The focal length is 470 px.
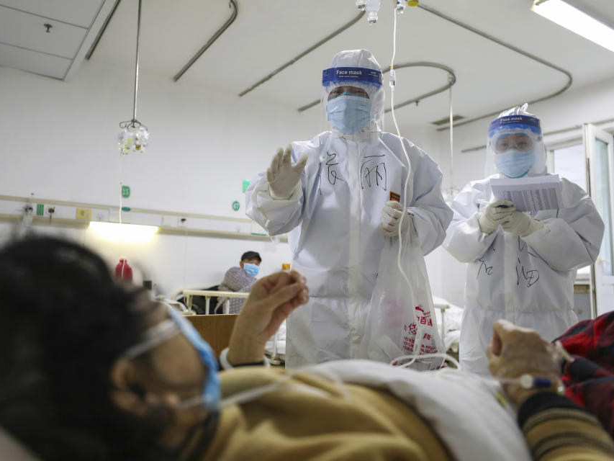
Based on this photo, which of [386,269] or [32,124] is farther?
[32,124]

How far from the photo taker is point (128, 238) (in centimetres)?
455

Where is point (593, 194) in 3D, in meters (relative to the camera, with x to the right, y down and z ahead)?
(2.62, -0.33, 4.27)

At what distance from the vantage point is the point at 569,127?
496 centimetres

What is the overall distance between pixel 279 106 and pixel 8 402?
208 inches

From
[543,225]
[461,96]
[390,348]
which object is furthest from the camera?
[461,96]

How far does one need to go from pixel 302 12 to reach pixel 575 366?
3.20 metres

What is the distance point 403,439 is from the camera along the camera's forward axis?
631 millimetres

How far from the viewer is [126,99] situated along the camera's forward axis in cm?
459

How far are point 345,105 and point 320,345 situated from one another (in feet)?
3.03

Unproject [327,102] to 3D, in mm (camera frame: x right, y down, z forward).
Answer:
(86, -525, 1924)

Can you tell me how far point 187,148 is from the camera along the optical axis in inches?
192

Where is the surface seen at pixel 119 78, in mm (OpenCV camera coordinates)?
(-1820, -1474, 4558)

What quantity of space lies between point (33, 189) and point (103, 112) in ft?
3.13

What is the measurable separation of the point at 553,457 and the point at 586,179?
169 inches

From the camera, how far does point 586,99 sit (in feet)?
15.9

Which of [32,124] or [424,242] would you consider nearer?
[424,242]

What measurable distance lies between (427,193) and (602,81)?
403 centimetres

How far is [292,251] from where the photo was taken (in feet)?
6.31

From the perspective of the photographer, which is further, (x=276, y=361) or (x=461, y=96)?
(x=461, y=96)

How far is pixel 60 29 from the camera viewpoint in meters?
3.29

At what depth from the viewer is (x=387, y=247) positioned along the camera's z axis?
1.73m

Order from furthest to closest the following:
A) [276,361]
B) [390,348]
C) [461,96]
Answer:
[461,96], [276,361], [390,348]
